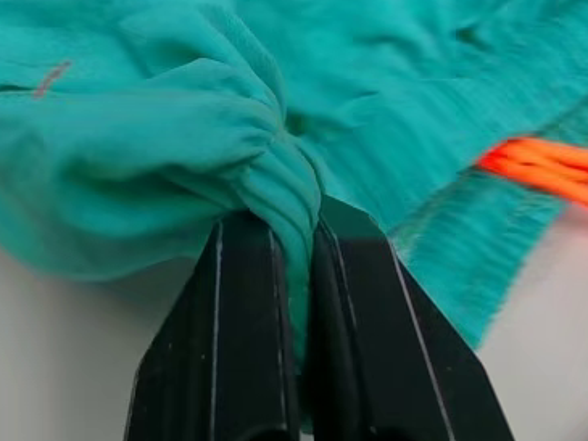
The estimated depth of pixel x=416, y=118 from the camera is 14.9 cm.
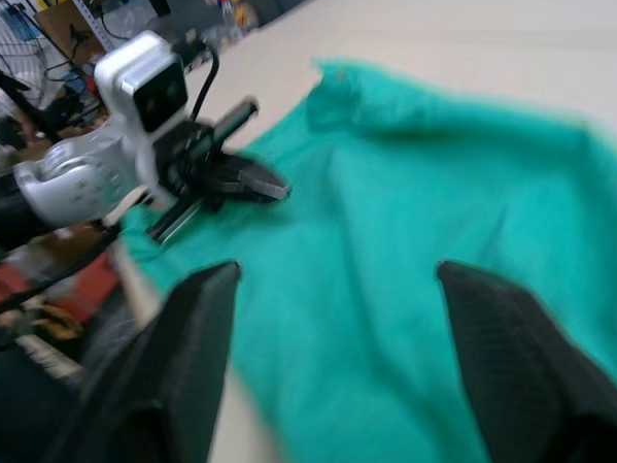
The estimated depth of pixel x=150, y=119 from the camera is 26.4 cm.
